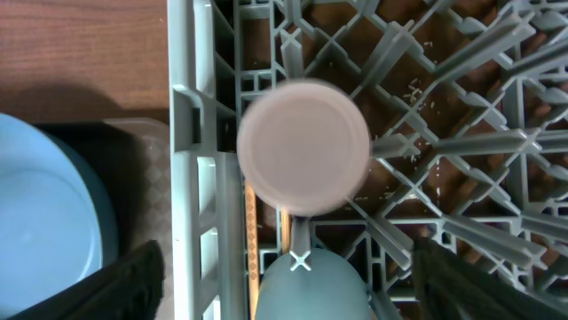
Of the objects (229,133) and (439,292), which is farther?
(229,133)

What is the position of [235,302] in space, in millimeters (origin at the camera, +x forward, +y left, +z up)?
(198, 32, -99)

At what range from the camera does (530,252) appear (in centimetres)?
12.9

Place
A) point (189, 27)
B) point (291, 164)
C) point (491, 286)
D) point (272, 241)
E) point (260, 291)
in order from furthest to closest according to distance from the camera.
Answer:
point (272, 241)
point (260, 291)
point (189, 27)
point (291, 164)
point (491, 286)

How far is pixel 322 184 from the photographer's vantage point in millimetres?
122

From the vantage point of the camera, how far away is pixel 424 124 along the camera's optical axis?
203mm

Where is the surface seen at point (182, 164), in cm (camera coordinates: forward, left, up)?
(13.7, 4.7, -0.3)

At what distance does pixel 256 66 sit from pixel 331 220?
0.438ft

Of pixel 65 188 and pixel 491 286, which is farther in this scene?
pixel 65 188

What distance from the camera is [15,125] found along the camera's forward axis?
0.679 feet

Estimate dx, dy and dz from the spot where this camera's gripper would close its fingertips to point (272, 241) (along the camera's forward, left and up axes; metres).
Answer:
(0.135, 0.007, -0.031)

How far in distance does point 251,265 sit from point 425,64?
19.5 centimetres

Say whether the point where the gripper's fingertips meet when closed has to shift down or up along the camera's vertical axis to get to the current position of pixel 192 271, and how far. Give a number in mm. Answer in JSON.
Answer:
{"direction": "down", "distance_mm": 19}

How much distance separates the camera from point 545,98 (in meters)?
0.20

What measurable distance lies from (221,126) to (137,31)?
5.36 inches

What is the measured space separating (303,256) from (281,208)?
0.099 feet

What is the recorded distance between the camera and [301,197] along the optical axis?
12.3 centimetres

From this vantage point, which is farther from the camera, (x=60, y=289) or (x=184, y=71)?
(x=60, y=289)

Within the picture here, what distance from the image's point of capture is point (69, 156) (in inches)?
7.82

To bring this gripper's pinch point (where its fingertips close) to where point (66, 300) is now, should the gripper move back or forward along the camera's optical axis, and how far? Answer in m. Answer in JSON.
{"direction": "back", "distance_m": 0.034}

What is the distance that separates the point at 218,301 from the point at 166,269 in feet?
0.29

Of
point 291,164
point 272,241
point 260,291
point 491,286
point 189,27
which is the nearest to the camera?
point 491,286

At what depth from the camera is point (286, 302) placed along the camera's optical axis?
0.483 ft

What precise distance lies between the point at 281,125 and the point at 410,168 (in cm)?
13.7

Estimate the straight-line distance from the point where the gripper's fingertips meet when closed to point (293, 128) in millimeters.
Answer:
56

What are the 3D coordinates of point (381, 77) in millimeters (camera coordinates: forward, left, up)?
(194, -67, 55)

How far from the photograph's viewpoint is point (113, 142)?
0.804 feet
